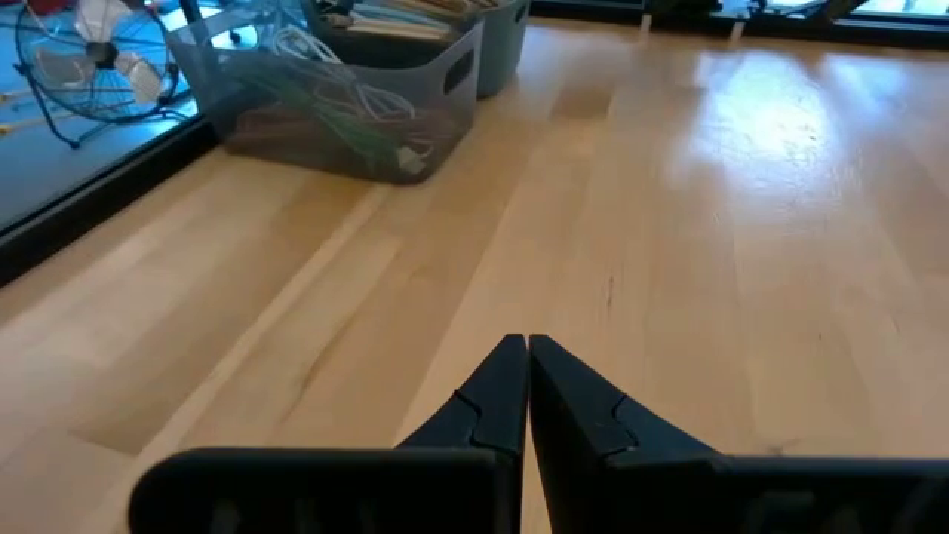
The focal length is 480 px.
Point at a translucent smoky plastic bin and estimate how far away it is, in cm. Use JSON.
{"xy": [366, 117], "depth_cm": 30.9}
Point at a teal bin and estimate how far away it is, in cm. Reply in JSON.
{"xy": [496, 43], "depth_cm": 42.9}
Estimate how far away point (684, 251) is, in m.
0.278
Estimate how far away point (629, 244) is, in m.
0.285
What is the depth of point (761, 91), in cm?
45.4
